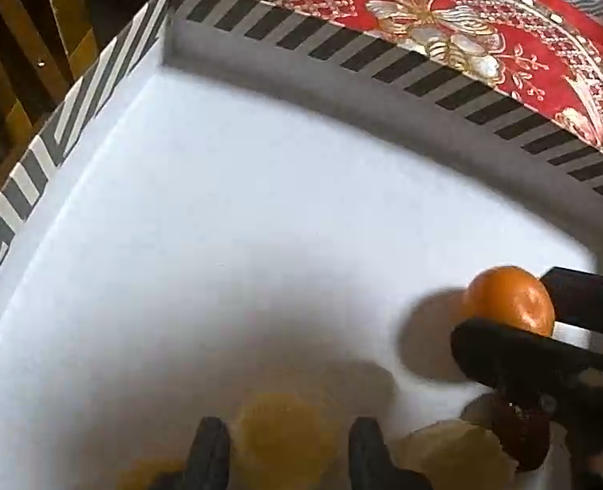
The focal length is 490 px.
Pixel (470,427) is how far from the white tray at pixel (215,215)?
Best guess: 11 centimetres.
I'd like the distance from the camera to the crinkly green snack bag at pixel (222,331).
I don't see the crinkly green snack bag anywhere in the frame.
